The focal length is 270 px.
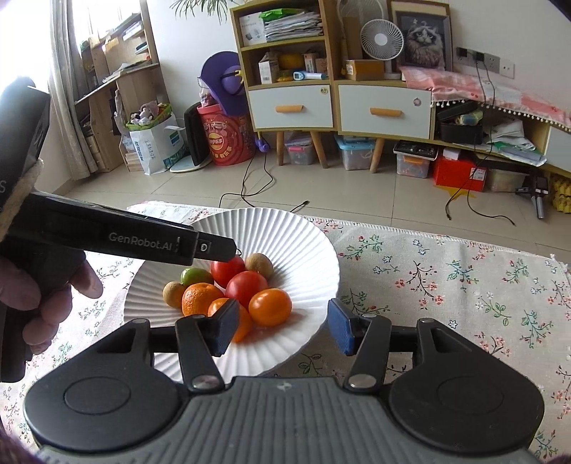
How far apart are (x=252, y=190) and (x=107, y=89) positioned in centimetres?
162.9

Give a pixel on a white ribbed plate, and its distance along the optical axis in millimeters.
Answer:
(286,232), 282 millimeters

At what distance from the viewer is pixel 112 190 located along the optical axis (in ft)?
4.854

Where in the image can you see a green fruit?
(195, 275)

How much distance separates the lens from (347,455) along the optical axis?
0.114 ft

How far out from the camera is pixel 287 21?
74.5 cm

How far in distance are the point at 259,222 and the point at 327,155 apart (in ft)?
3.216

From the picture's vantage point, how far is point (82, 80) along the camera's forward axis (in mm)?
1492

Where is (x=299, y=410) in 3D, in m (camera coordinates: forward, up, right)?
(0.047, -0.035, 0.003)

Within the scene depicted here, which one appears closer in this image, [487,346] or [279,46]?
[487,346]

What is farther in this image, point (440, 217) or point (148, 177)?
point (148, 177)

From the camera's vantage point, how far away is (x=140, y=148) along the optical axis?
1387 mm

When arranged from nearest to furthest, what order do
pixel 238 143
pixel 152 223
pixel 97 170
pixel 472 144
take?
pixel 152 223 → pixel 472 144 → pixel 238 143 → pixel 97 170

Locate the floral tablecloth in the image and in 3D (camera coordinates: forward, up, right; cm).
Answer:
(464,285), at (22.9, -4.5, 19.0)

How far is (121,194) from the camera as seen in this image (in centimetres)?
139.2

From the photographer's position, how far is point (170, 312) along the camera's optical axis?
0.781 feet

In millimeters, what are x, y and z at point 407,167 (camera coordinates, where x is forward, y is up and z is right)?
(1008, 317, 526)

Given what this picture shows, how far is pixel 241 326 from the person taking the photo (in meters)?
0.196

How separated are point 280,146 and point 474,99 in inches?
34.42

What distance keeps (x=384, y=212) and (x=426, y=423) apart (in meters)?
0.912
